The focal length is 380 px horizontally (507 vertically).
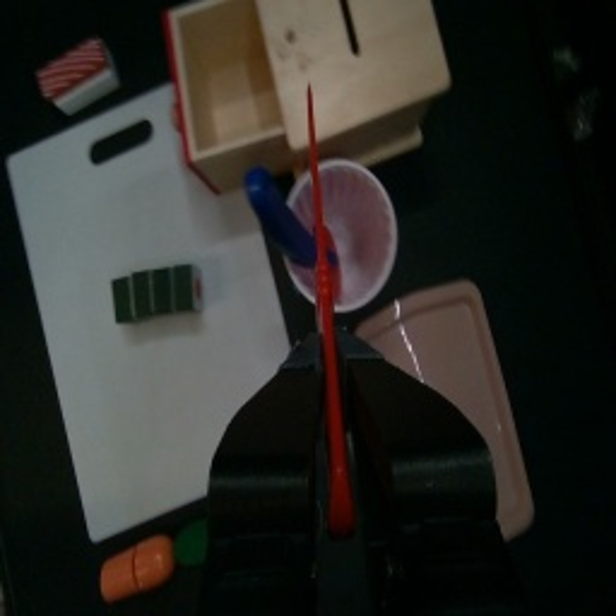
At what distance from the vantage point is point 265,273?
44.7 cm

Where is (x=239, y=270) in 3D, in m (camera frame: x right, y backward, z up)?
(-0.085, -0.451, 0.034)

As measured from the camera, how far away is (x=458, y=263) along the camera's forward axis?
44.7 centimetres

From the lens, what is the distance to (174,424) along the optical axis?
42.4 cm

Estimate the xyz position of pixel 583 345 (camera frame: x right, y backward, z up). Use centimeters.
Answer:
(31.5, -43.0, -3.2)

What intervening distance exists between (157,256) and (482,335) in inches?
15.30

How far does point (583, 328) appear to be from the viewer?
1.419 ft

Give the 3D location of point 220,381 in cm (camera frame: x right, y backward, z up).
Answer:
(-10.3, -42.9, -6.2)

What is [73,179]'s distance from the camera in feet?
1.53

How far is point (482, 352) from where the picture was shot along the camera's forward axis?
1.413 ft

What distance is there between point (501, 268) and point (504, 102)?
163 millimetres

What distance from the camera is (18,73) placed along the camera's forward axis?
0.49m

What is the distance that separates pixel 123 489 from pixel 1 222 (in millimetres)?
295

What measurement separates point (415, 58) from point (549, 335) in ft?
0.92

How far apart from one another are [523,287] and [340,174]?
24.3cm

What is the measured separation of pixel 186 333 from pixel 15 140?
0.979 feet

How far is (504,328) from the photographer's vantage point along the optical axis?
1.432 ft

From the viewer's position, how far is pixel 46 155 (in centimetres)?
46.8
